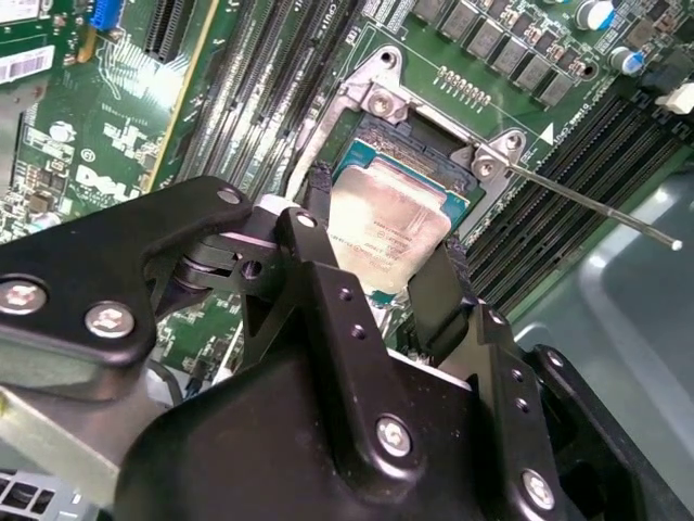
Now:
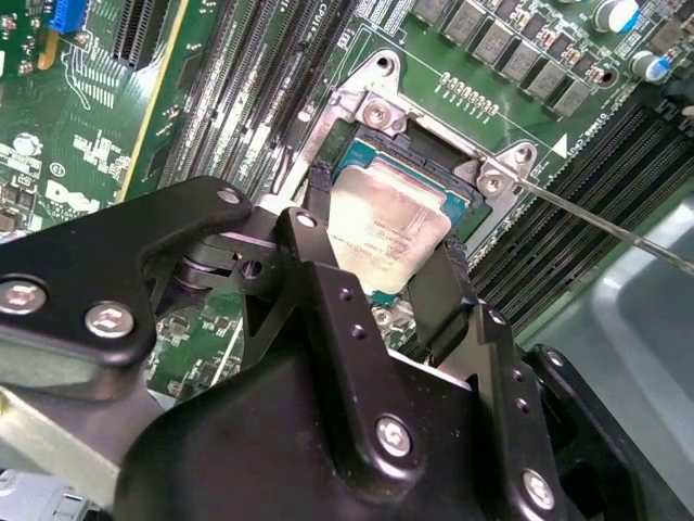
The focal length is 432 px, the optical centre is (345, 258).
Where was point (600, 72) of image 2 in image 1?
[582, 65]
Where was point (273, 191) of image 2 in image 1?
[284, 178]
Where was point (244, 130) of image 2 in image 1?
[260, 119]
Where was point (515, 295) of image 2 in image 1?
[508, 274]
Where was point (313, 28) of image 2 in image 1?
[324, 26]
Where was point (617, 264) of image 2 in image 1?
[602, 244]
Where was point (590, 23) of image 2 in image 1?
[572, 21]
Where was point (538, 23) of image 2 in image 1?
[525, 21]
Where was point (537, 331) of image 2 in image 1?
[528, 309]
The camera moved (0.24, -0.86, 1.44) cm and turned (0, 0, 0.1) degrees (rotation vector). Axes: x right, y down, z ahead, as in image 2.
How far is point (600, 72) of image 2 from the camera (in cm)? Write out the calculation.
In image 1: (582, 65)
Lens distortion: small
Without the rotation = (582, 65) rotated by (0, 0, -0.1) degrees = (582, 65)
Shift in x = 582 - 600 = -18 px
Pixels from centre = 582 - 345 = 237 px
Depth = (focal length * move right - pixels from centre * move ahead) / shift = (432 * 0.24 - 237 * 1.44) / (-18) = (103.68 - 341.28) / (-18) = -237.6 / (-18) = 13.2 cm
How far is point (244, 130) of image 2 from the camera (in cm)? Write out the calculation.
In image 1: (260, 119)
Lens distortion: small
Without the rotation = (260, 119) rotated by (0, 0, -0.1) degrees = (260, 119)
Shift in x = 260 - 244 = 16 px
Pixels from centre = 260 - 345 = -85 px
Depth = (focal length * move right - pixels from centre * move ahead) / shift = (432 * 0.24 - (-85) * 1.44) / 16 = (103.68 - (-122.4)) / 16 = 226.08 / 16 = 14.1 cm
